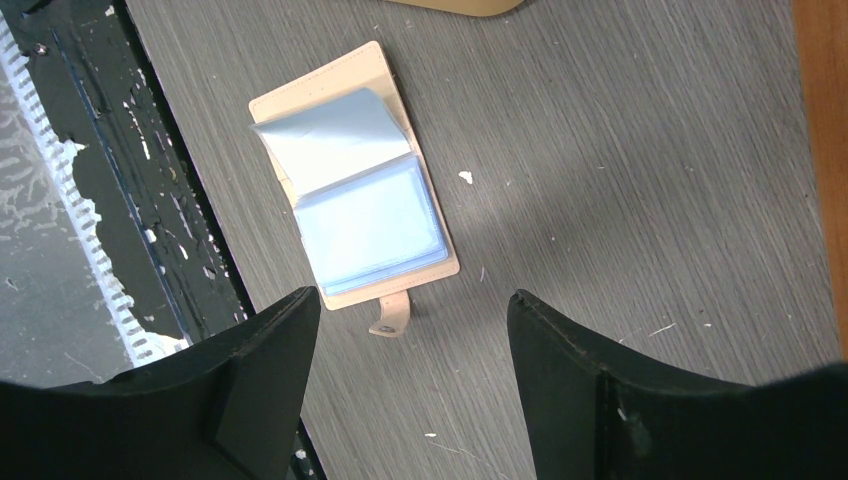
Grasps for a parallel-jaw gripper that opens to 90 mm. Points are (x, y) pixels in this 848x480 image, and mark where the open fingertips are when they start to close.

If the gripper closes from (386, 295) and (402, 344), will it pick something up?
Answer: Yes

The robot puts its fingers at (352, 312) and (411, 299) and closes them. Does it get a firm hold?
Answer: No

